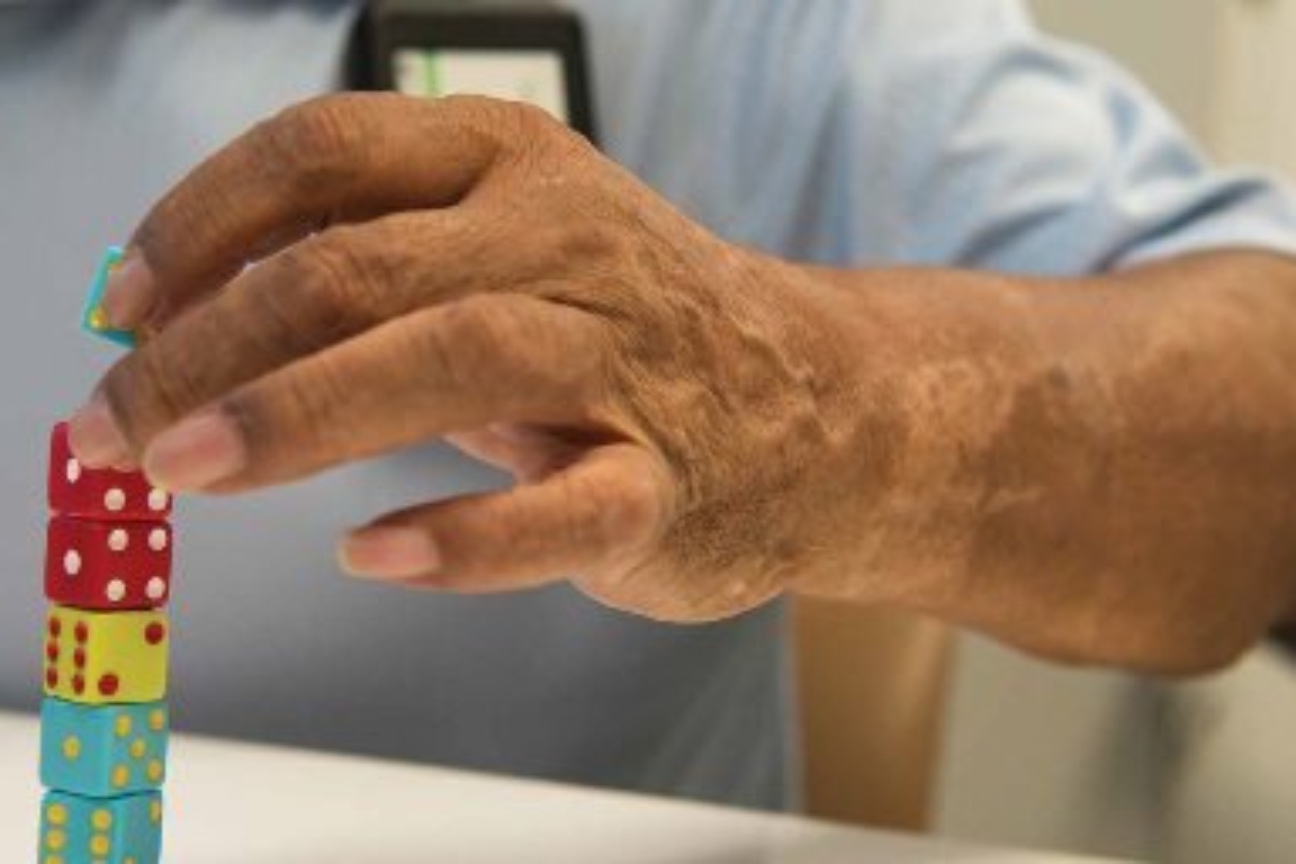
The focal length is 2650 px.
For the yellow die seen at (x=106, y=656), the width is 18 millimeters.
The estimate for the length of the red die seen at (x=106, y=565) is 19 millimeters.
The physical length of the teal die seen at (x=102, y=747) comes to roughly 21 millimeters.
